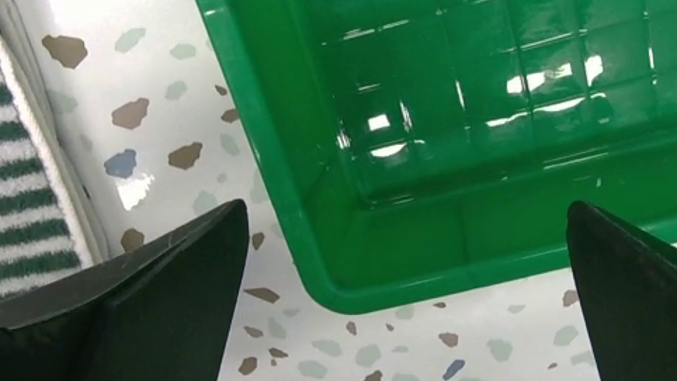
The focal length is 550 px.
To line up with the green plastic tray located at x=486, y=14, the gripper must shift right.
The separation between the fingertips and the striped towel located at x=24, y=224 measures 21.1 cm.
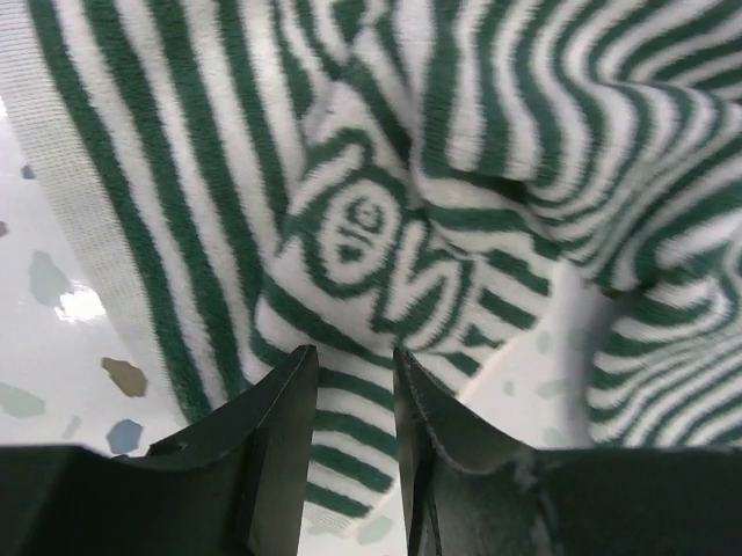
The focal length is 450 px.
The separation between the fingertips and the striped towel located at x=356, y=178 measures 5.8 cm.
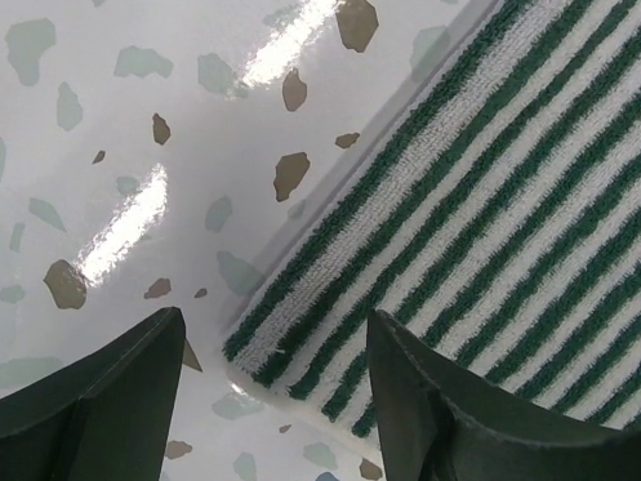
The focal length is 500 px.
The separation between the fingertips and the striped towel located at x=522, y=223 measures 10.9 cm.
